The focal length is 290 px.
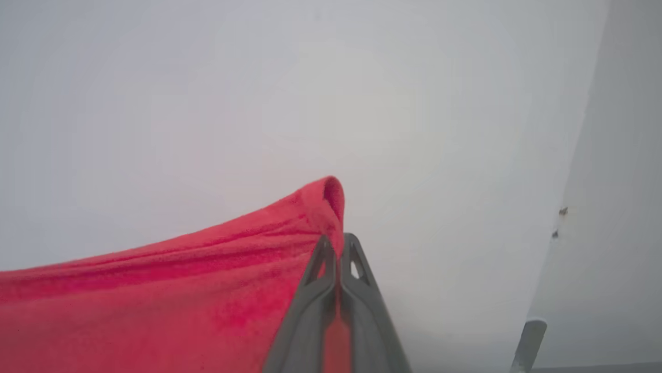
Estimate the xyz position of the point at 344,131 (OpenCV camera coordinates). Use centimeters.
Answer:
(1.0, -4.5, 23.6)

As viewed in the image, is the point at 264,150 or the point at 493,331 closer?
the point at 264,150

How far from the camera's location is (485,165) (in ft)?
0.796

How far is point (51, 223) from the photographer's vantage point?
0.893 feet

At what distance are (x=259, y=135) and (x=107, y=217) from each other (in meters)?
0.168

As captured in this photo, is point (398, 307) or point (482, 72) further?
point (398, 307)

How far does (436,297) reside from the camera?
12.30 inches

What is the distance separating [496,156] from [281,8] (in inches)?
9.39

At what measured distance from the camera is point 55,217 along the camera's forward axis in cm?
26.9

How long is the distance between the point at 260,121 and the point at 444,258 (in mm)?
223

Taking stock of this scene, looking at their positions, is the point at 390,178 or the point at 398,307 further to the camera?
the point at 398,307

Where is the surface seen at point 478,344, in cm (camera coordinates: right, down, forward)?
(18.7, 20.0, 35.0)

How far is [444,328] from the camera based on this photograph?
33.4 cm

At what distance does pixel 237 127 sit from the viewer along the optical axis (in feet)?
0.844

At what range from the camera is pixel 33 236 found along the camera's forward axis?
0.918ft

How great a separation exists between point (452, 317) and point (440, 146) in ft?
0.702

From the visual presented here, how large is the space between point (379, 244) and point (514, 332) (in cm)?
23.5

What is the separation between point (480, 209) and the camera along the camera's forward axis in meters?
0.263

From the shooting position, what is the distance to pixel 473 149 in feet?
0.777

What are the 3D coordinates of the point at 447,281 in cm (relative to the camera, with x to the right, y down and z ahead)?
(12.5, 10.2, 30.2)

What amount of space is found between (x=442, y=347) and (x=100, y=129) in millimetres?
460
